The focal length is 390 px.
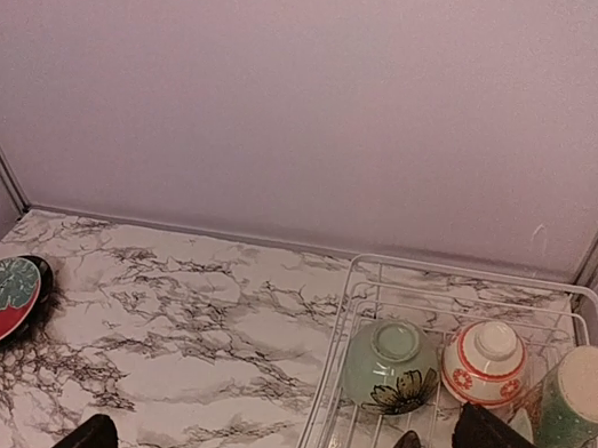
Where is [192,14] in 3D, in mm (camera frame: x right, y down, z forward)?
(-132, -269, 442)

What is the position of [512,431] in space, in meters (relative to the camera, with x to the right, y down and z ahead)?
(0.051, 0.048, 0.075)

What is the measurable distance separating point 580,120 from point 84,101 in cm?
73.3

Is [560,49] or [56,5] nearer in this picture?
[560,49]

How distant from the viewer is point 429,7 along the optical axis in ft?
1.203

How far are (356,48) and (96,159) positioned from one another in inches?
19.96

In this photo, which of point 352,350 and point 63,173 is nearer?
point 352,350

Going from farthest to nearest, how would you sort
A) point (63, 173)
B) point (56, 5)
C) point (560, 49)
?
point (63, 173), point (56, 5), point (560, 49)

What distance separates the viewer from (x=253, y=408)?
1.393ft

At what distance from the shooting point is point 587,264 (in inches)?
19.23

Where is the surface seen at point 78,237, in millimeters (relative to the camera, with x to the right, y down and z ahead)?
(-435, 23, 694)

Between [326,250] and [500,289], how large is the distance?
276 millimetres

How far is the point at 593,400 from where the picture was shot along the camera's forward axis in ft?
0.758

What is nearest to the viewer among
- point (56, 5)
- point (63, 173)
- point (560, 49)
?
point (560, 49)

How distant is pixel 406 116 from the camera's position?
1.507ft

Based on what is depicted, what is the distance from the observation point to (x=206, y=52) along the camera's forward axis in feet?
1.552

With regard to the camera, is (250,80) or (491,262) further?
(491,262)

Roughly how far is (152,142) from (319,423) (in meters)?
0.482

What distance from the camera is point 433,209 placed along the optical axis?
533 millimetres

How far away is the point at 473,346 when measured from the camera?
0.387 m

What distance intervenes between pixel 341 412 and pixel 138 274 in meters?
0.388

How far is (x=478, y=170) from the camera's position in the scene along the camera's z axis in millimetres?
474

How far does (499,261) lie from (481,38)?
0.333 metres
